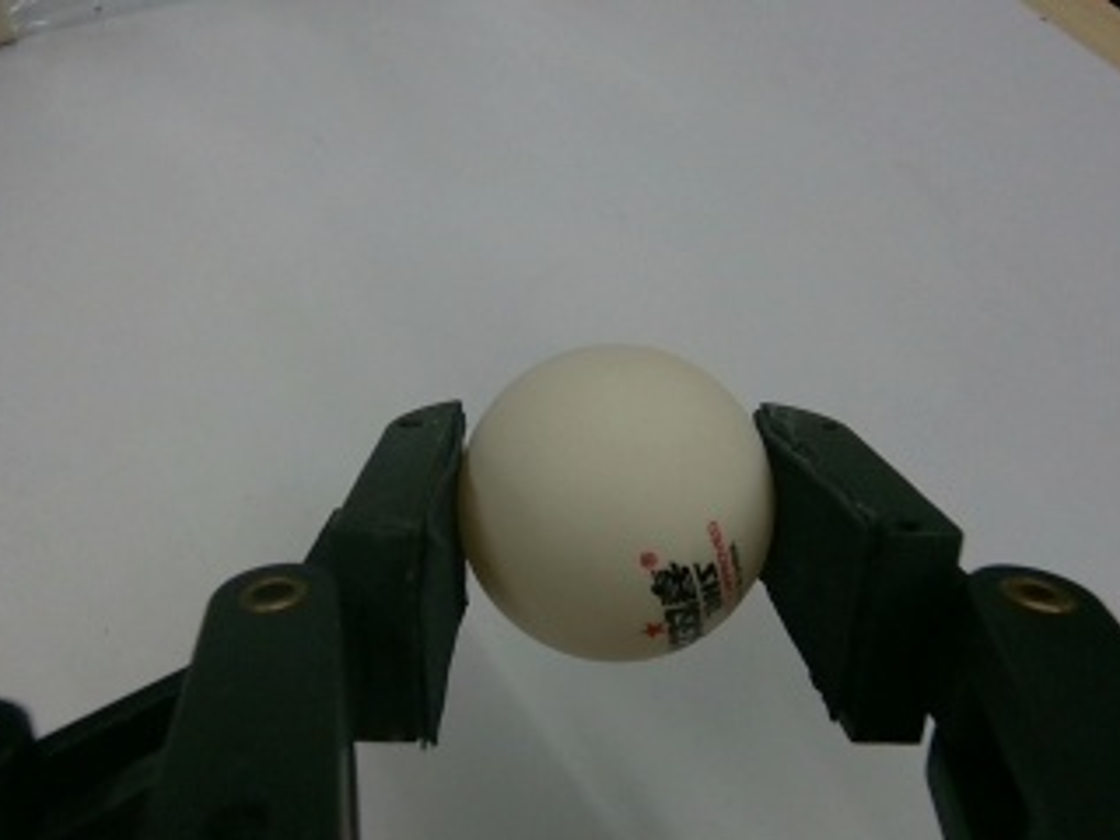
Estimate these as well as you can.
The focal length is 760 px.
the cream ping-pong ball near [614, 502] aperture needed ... 3.2 centimetres
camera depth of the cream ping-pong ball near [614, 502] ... 6.8 centimetres
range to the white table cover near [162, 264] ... 19.1 centimetres
